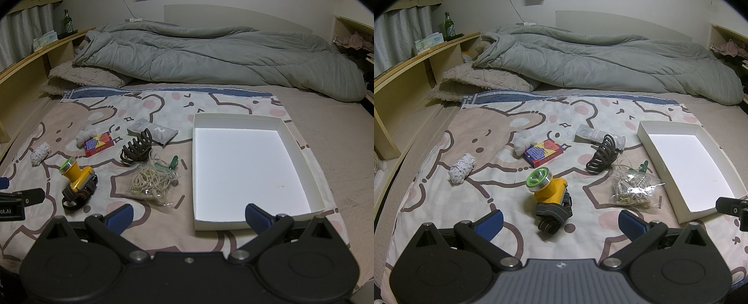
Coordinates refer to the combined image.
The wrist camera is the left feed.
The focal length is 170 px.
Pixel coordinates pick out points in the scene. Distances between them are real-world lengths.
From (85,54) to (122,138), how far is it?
1.675 feet

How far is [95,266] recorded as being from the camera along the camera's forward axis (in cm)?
4.4

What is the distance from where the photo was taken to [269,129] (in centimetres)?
50.1

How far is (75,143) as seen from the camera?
462mm

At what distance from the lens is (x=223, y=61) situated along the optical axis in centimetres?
72.2

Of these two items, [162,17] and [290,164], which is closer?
[290,164]

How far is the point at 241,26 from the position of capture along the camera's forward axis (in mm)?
856

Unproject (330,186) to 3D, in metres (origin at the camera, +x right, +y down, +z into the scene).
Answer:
(0.391, 0.068, 0.366)

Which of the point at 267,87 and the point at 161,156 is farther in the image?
the point at 267,87

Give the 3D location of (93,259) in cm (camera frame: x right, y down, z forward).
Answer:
(-3.4, 3.5, 4.7)

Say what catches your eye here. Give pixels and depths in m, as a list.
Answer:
- green clip [174, 162]: 0.388 m

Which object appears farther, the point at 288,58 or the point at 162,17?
the point at 162,17

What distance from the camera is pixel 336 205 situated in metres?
0.32

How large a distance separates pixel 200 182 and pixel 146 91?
1.490ft

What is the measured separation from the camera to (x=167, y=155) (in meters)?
0.44

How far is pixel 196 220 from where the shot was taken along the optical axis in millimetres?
270

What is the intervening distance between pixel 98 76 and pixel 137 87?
0.667 feet

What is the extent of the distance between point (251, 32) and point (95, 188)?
1.19m
